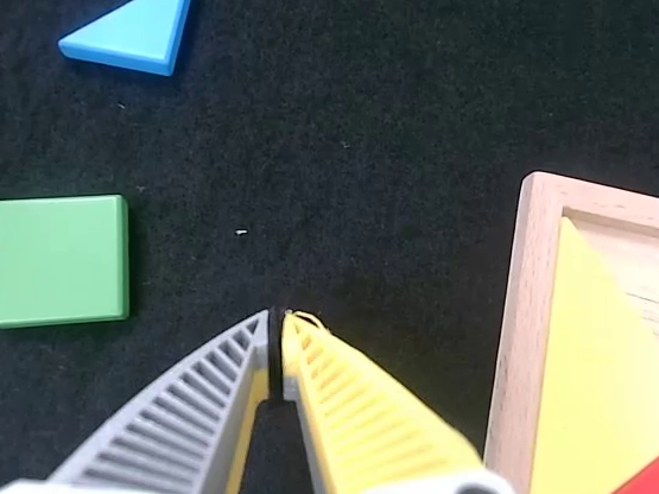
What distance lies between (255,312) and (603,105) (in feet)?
0.440

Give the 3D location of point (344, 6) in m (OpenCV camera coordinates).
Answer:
(0.005, -0.081, 0.184)

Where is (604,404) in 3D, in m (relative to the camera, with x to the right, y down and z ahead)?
(0.079, 0.045, 0.161)

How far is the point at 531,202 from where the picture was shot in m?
0.174

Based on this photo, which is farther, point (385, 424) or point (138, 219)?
point (138, 219)

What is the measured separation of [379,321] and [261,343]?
0.050m

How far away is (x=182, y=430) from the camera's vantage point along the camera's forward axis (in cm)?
9.2

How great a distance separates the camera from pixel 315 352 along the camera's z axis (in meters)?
0.121

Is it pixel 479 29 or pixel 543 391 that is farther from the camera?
pixel 479 29

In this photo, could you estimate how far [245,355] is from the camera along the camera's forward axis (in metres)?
0.116

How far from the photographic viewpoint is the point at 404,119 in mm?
177

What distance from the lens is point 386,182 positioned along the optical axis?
0.171 meters

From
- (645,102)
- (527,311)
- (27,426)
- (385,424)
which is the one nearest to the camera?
(385,424)

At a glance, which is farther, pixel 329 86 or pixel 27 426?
pixel 329 86

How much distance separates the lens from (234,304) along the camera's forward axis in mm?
158

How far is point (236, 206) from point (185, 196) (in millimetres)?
16

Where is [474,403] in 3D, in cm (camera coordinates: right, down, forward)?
(4.2, 4.5, 15.9)

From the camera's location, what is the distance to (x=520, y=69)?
0.608ft

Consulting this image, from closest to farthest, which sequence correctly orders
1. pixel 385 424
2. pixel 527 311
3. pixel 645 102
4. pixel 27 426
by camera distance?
pixel 385 424 < pixel 27 426 < pixel 527 311 < pixel 645 102

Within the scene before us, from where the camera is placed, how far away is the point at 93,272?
147 millimetres

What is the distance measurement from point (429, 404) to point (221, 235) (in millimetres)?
79

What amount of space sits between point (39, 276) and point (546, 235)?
0.150 meters
